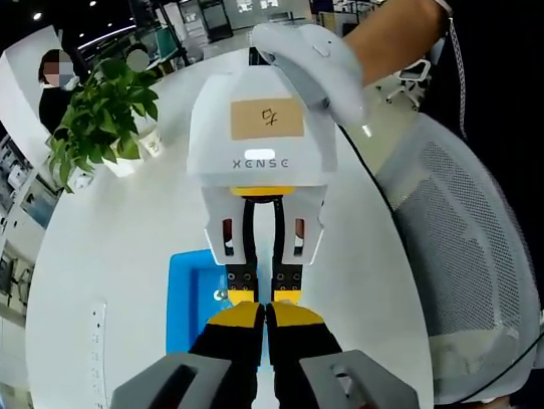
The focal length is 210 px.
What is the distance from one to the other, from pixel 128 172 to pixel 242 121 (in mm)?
635

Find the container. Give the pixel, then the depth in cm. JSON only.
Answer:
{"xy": [185, 301], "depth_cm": 28.7}

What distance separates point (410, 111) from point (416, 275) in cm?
212.0

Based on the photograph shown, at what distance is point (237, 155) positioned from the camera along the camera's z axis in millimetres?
71

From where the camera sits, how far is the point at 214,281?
0.311 metres

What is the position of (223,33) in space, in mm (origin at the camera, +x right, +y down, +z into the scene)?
(-1170, -4317, 3953)

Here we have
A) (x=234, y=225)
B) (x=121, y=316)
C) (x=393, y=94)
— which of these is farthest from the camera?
(x=393, y=94)

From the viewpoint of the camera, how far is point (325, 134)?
0.079 metres

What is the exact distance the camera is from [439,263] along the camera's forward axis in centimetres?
24.8

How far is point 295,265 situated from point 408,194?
316 millimetres

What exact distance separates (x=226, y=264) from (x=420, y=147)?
33.8 cm

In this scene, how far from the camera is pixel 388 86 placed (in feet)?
6.546

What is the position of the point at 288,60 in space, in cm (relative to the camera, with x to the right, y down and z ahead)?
(0.7, -5.9, 7.2)

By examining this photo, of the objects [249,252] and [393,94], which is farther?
[393,94]

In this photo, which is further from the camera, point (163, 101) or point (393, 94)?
point (393, 94)

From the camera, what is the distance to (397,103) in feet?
5.859

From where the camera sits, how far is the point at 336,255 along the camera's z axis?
1.009ft

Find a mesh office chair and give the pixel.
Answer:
[461, 256]

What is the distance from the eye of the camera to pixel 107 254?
0.377 meters
